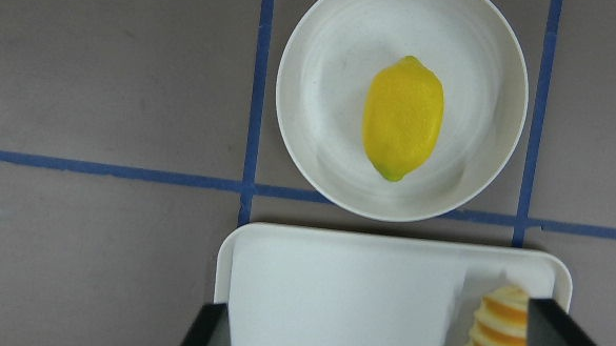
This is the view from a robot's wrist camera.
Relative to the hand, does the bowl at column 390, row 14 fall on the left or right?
Right.
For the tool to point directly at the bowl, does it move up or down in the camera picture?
Up.
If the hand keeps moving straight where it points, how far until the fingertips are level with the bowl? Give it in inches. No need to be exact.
10 inches.
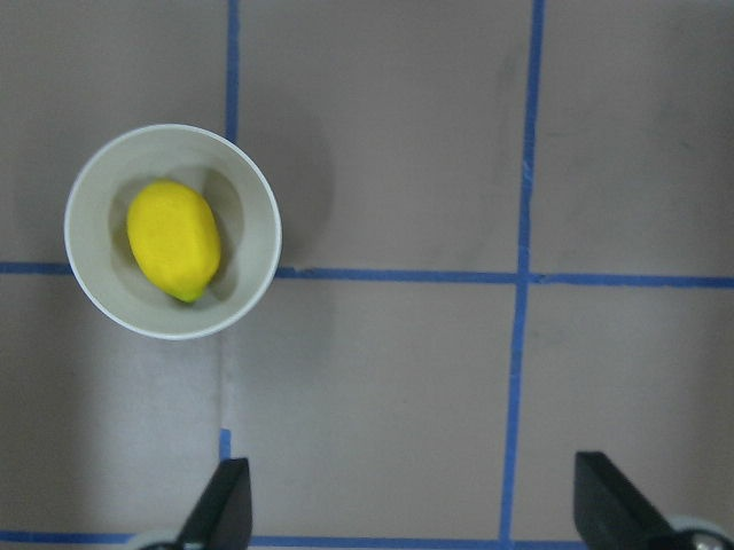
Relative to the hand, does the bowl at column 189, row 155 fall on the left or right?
Left.
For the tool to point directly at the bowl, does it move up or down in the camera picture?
Up.
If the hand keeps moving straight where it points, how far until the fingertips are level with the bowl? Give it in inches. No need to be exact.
10 inches.
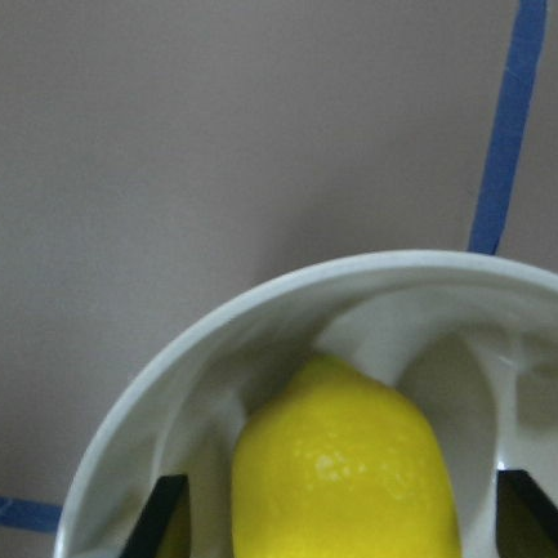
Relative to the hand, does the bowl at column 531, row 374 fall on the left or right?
Right.
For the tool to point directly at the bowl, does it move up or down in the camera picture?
Up.
